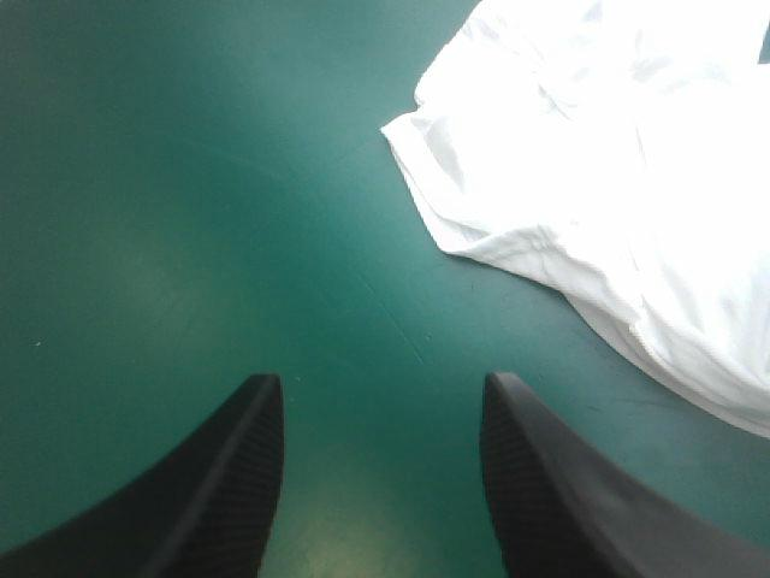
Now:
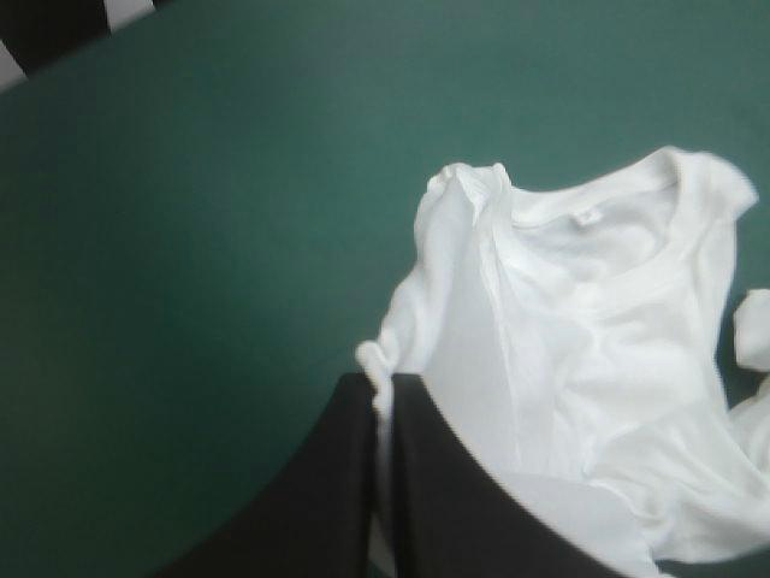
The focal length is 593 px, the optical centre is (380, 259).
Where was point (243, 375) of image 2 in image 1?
[255, 194]
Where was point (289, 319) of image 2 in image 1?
[291, 137]
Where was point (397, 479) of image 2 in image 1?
on the gripper
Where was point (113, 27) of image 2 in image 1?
out of view
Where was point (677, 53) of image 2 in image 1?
out of view
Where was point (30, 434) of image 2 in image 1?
[86, 268]
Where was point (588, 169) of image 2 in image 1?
out of view
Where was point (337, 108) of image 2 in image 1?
out of view
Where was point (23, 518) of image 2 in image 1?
[89, 338]
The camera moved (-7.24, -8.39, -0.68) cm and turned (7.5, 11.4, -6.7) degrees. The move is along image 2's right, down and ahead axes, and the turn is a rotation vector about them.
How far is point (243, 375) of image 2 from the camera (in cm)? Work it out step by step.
In image 1: (255, 194)
Lens distortion: small
Corrected for the turn = (255, 194) rotated by (-7.5, -11.4, 6.7) degrees = (131, 248)
Disparity in y = 248 - 375 = -127 px
Pixels from centre = 248 - 259 = -11 px
Depth = (focal length * move down - pixels from centre * move ahead) / disparity = (593 * (-8.39) - (-11) * (-0.68)) / (-127) = (-4975.27 - 7.48) / (-127) = -4982.75 / (-127) = 39.2 cm
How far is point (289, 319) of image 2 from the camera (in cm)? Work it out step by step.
In image 1: (291, 137)
Lens distortion: small
Corrected for the turn = (291, 137) rotated by (-7.5, -11.4, 6.7) degrees = (179, 196)
Disparity in y = 196 - 319 = -123 px
Pixels from centre = 196 - 259 = -63 px
Depth = (focal length * move down - pixels from centre * move ahead) / disparity = (593 * (-8.39) - (-63) * (-0.68)) / (-123) = (-4975.27 - 42.84) / (-123) = -5018.11 / (-123) = 40.8 cm
